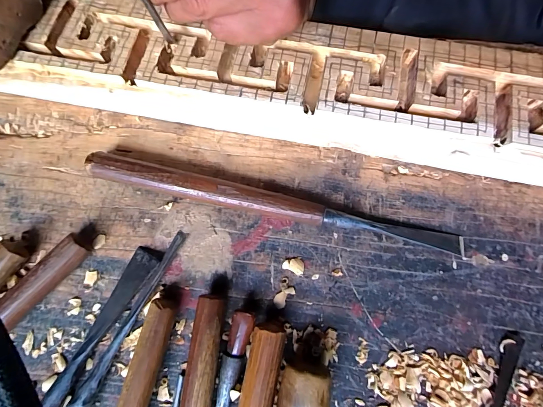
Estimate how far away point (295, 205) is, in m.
0.20
